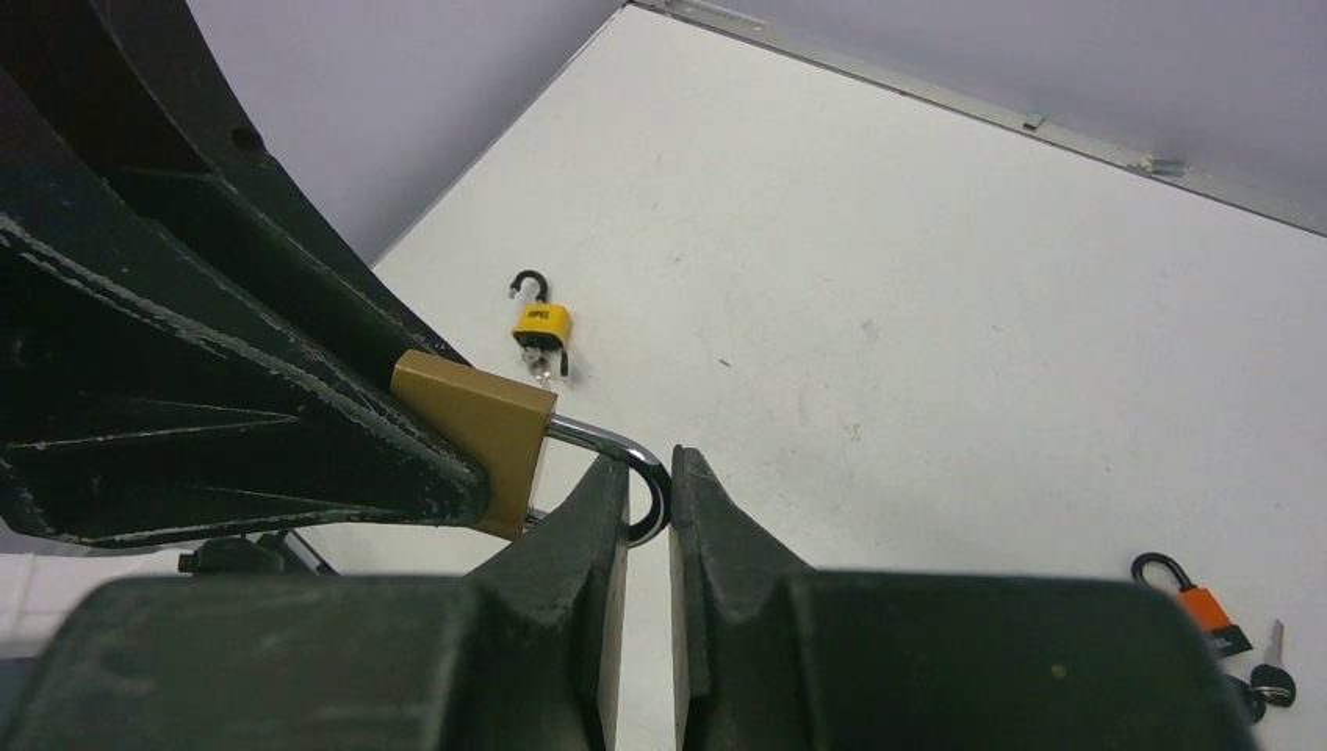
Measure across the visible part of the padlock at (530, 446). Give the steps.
Actual span ≈ 3.2 cm
Edge pixels: (502, 538), (547, 391)
Span in pixels = √((547 − 502)² + (538 − 391)²) = 154 px
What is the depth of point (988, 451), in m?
0.527
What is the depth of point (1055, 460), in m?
0.515
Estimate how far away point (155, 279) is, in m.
0.104
